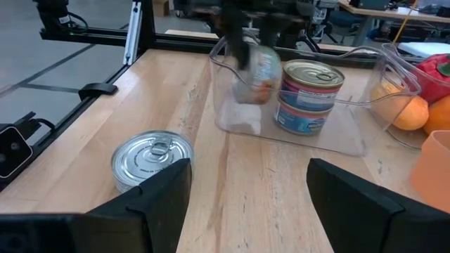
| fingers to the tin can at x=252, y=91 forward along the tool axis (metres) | 0.213 |
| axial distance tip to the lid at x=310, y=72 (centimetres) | 24.1 |
